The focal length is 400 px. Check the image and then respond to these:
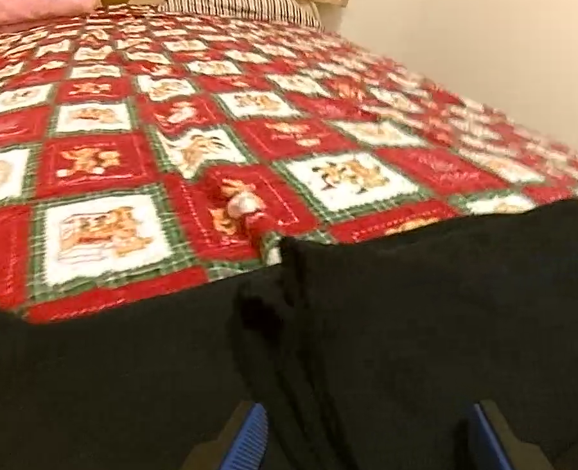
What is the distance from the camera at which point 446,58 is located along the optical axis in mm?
1782

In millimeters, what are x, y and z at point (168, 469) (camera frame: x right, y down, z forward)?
(-41, 69, 103)

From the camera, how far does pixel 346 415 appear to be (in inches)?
4.53

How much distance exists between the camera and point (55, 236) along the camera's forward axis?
0.205 m

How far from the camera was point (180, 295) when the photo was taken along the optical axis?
0.157 metres

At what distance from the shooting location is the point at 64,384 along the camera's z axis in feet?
0.381

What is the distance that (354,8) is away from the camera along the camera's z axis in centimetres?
183.9

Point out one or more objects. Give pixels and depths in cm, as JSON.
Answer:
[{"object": "black pants", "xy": [440, 329], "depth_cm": 13.9}, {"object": "striped pillow", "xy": [241, 1], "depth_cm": 130.9}]

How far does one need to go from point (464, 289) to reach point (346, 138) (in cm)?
23.8

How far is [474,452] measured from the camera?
0.295ft

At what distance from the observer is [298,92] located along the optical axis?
49.2 centimetres

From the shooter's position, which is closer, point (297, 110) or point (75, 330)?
point (75, 330)

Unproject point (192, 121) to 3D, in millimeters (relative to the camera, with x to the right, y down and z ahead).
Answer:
(-94, -110, 361)

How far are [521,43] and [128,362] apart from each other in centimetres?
186.6

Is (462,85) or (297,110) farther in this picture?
(462,85)

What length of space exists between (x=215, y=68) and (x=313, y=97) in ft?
0.564

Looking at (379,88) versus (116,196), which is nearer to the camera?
(116,196)

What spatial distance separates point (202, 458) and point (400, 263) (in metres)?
0.109
